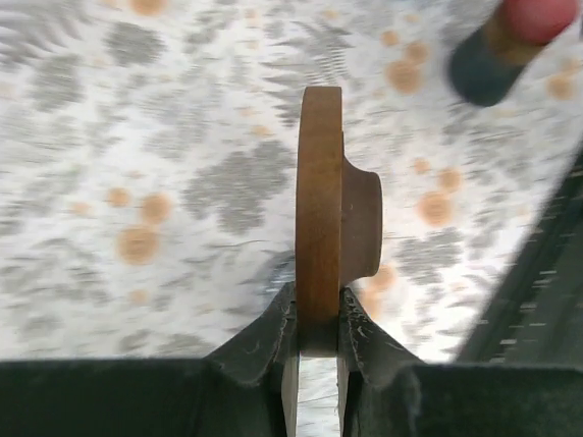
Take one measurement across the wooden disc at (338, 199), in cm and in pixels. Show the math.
Actual span: about 6.9 cm
Edge pixels: (338, 88), (338, 312)
Span in the image = 312 - 88 = 224 px
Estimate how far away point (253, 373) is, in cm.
7.0
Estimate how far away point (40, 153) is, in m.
0.402
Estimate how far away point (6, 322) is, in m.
0.367
